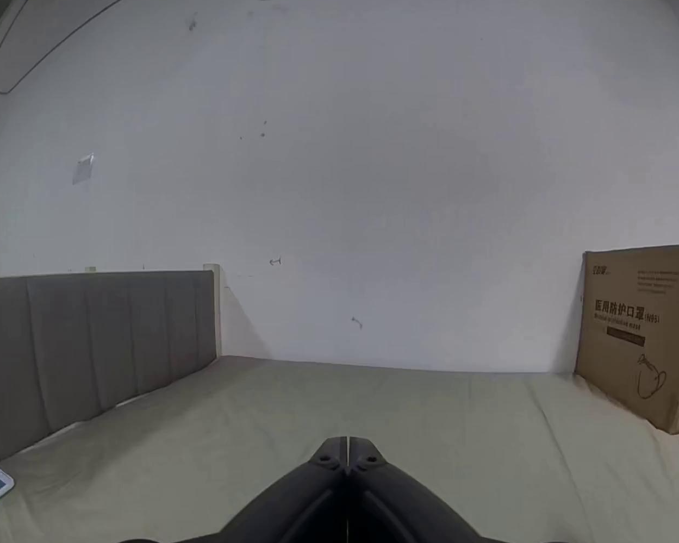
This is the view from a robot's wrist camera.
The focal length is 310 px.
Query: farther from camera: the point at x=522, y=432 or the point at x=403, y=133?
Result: the point at x=403, y=133
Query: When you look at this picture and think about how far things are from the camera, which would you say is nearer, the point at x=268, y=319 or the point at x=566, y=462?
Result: the point at x=566, y=462
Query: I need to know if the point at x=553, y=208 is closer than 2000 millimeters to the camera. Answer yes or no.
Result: yes
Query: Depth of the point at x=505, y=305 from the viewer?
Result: roughly 1054 millimeters
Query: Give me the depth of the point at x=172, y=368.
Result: roughly 885 millimeters
